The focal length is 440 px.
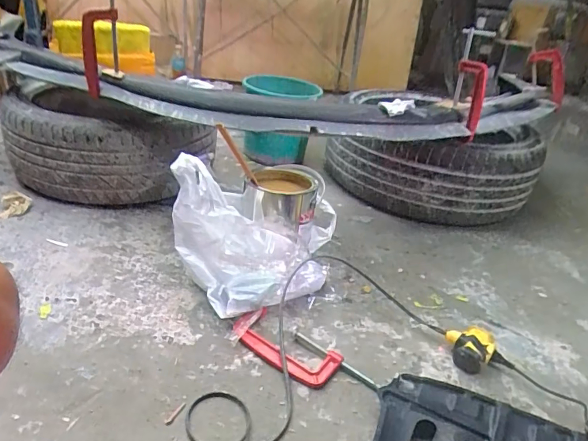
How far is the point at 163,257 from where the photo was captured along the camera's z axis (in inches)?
39.51

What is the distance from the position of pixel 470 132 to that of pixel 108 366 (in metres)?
1.020

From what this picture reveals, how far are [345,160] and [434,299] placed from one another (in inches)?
21.55

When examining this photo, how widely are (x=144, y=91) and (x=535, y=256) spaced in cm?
112.5

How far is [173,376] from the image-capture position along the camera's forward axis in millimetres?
734

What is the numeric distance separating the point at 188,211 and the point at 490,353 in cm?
64.1

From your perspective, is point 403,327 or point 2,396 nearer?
point 2,396

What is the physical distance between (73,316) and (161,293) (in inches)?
6.64

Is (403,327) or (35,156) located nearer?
(403,327)

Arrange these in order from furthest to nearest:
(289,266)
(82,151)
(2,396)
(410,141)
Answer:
(410,141), (82,151), (289,266), (2,396)

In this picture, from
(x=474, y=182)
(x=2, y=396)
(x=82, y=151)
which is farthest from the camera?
(x=474, y=182)

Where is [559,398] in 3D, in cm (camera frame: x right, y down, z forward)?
(46.8, 31.5, 80.4)

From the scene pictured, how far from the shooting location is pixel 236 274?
2.867ft

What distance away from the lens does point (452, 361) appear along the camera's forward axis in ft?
2.778

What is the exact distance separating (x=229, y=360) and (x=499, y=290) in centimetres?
68.7

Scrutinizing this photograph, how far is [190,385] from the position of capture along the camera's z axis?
72.2 cm

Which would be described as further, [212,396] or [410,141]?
[410,141]

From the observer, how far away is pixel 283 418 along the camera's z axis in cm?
69.0

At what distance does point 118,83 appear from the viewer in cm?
102.1

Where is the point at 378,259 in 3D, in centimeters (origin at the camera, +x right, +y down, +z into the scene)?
(21.5, 9.9, 113.9)

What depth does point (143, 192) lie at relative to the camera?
113.4cm

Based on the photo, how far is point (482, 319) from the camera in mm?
973

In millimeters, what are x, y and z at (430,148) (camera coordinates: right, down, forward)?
(364, -193, 1200)
